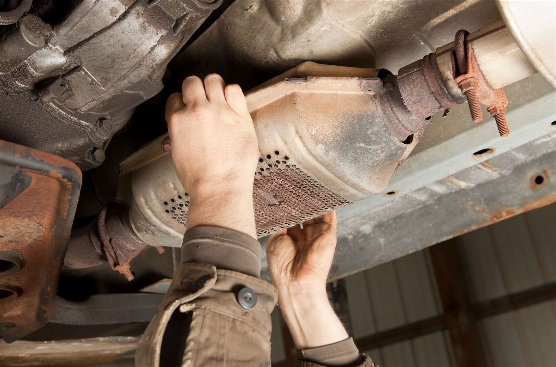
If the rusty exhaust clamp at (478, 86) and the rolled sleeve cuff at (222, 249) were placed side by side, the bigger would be the rusty exhaust clamp.
